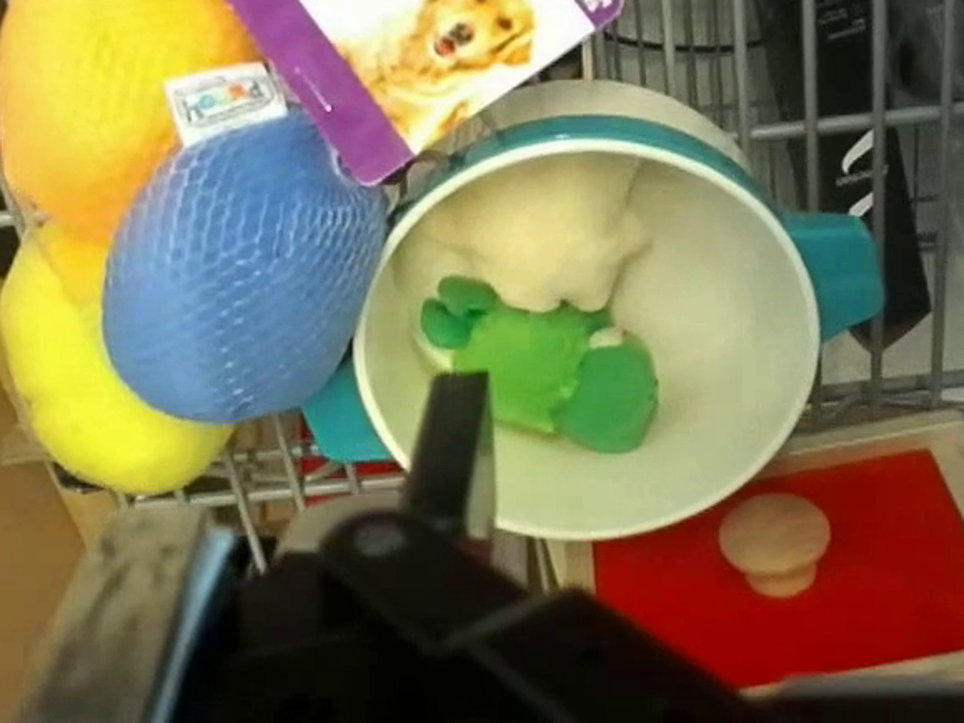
In this shot, the vertical image direction of the blue egg @ <250, 235> with respect to the orange toy @ <117, 22> is down.
In this shot, the vertical image direction of the plush toy @ <139, 452> with respect to the orange toy @ <117, 22> is down.
